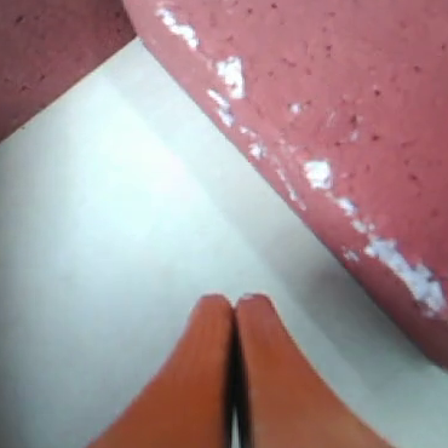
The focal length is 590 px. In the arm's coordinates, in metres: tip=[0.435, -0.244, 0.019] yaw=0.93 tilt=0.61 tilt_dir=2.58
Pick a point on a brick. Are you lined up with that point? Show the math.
Brick: at (413, 74)
Going straight down, the gripper lands at: (240, 341)
Offset right in the image ≈ 0.035 m
Offset up in the image ≈ 0.049 m
Image right, in the arm's axes = (cos(yaw), sin(yaw)) = (cos(0.93), sin(0.93)) = (0.598, 0.802)
Image up, in the arm's axes = (-sin(yaw), cos(yaw)) = (-0.802, 0.598)
Move = offset right × image right + offset up × image up = 0.035 × (0.598, 0.802) + 0.049 × (-0.802, 0.598) = (-0.018, 0.057) m
Goal = tip + move = (0.435, -0.244) + (-0.018, 0.057) = (0.417, -0.187) m
Distance to move = √((-0.018)² + 0.057²) = 0.060 m
Lined up (within 0.02 m)? 0.060 ≥ 0.02, so no
